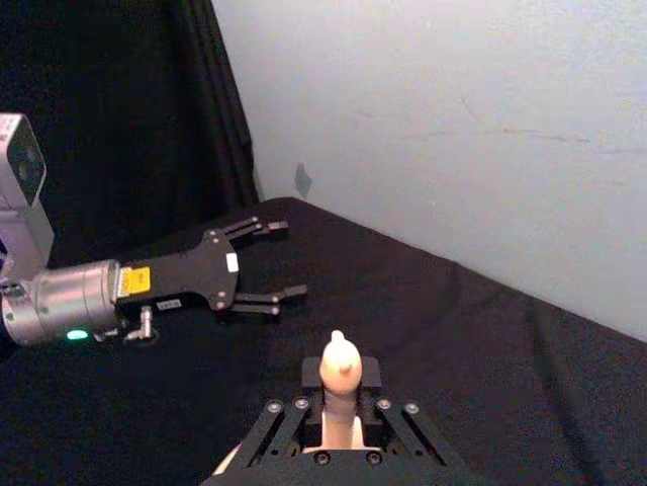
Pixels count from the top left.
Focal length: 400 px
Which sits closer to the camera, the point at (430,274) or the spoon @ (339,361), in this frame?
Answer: spoon @ (339,361)
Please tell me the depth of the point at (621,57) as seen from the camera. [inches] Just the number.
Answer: 11.8
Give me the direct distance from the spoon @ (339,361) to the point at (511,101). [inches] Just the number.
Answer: 13.8
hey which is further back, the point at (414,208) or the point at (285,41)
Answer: point at (285,41)
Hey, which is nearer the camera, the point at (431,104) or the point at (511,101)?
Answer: point at (511,101)
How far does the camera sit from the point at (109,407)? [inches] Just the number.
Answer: 15.0
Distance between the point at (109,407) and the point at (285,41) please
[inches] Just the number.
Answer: 22.9
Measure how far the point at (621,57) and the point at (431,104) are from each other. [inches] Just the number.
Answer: 7.6
